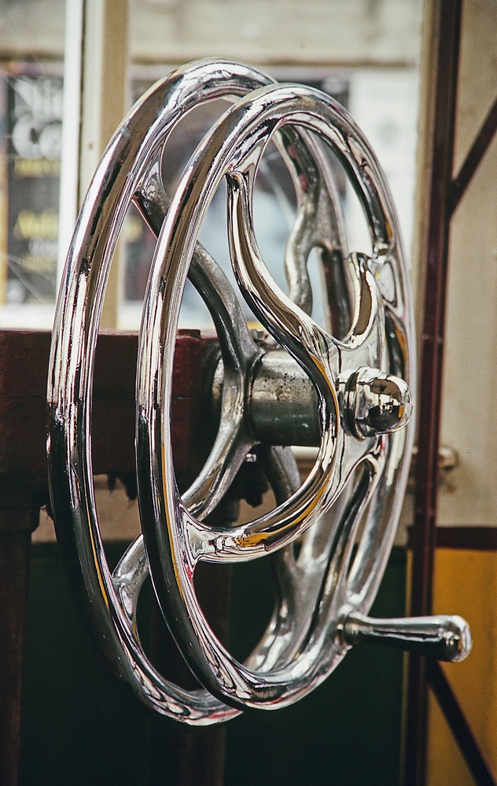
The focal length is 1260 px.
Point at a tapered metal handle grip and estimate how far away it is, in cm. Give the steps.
Location: (414, 635)
Edges: (343, 627), (472, 641)
Size in pixels = sqrt((472 - 343)^2 + (641 - 627)^2) = 130 px
True size: about 10.3 cm
Distance from the camera = focal length * true size / size in pixels = 1260 * 10.3 / 130 = 99.8 cm
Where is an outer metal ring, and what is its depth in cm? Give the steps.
Location: (326, 373)
Edges: (270, 703), (284, 86)
Size in pixels = sqrt((284 - 270)^2 + (703 - 86)^2) = 617 px
True size: about 46.2 cm
Distance from the camera = focal length * true size / size in pixels = 1260 * 46.2 / 617 = 94.3 cm
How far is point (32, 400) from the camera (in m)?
0.98
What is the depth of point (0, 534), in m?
1.00
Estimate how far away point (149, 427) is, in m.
0.83
